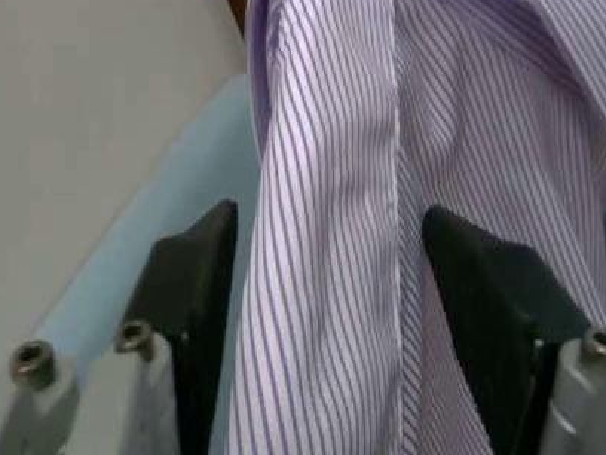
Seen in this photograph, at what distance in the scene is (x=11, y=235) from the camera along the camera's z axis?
60.2 cm

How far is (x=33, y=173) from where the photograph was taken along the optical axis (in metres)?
0.64

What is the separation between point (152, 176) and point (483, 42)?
69.6cm

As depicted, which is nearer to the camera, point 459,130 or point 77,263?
point 459,130

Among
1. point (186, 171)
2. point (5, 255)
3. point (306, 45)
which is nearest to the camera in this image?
point (306, 45)

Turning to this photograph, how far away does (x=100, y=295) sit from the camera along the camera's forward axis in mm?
678

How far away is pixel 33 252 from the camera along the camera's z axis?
0.62m

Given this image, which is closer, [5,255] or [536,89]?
[536,89]

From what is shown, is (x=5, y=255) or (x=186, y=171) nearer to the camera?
(x=5, y=255)

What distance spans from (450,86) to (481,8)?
2.4 cm

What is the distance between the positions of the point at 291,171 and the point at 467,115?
0.07 meters

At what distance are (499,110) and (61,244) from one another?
0.63 meters

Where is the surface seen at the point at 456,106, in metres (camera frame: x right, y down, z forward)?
(0.056, -0.033, 0.178)

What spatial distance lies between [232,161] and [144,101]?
19.4 cm

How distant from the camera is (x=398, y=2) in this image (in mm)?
175

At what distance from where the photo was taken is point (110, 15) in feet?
2.56

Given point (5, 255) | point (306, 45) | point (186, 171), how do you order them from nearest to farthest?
1. point (306, 45)
2. point (5, 255)
3. point (186, 171)

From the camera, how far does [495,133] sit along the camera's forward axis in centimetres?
17.9

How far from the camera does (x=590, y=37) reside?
16.9 cm

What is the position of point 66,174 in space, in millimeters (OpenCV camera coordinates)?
(-339, -56, 675)

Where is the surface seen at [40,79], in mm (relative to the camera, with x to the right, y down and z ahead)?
(-371, -156, 668)

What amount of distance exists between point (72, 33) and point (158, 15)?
183 millimetres

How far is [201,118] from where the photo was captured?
2.964ft
